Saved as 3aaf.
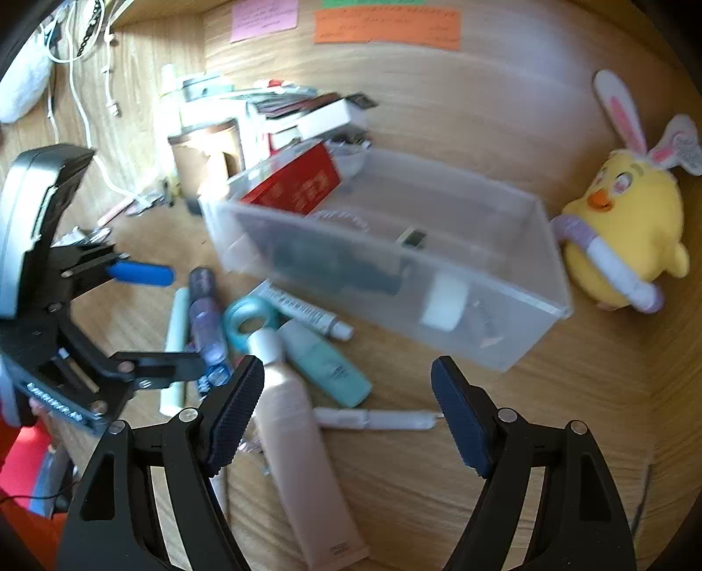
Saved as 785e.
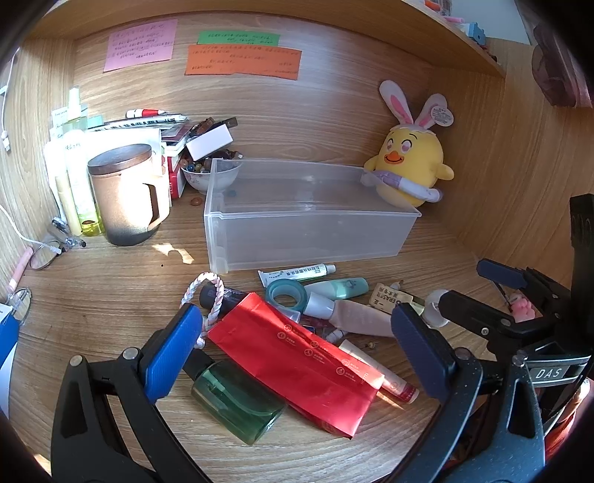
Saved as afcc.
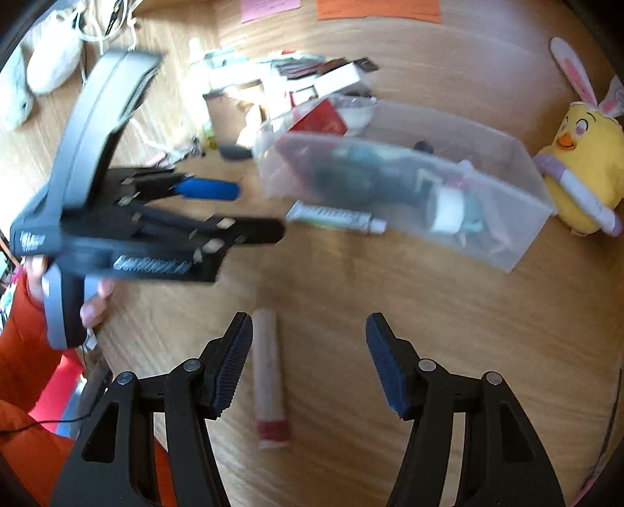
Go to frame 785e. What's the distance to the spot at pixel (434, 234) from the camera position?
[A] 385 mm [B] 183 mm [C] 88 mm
A
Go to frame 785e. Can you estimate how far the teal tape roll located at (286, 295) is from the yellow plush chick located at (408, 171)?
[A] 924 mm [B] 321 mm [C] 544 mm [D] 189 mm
B
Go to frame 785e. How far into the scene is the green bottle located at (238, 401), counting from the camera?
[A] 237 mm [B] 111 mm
B
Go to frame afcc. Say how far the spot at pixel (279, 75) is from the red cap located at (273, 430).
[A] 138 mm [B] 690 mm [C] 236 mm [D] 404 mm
D
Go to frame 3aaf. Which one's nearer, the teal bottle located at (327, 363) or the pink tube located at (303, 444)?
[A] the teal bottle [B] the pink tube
B
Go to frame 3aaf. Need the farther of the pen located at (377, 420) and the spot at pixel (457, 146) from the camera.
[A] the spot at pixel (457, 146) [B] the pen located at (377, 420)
A
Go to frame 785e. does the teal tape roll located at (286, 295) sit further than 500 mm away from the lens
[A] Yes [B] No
B
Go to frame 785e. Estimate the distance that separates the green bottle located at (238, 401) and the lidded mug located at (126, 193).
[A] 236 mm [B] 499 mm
A
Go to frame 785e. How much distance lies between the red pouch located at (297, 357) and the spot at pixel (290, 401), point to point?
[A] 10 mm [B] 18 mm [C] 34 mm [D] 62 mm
C
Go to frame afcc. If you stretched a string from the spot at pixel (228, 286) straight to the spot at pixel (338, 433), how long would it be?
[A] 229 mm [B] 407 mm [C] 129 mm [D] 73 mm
C
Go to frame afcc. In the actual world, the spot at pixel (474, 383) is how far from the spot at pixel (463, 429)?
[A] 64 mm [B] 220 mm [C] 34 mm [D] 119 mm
A
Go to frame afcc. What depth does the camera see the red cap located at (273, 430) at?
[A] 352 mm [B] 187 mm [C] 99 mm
C
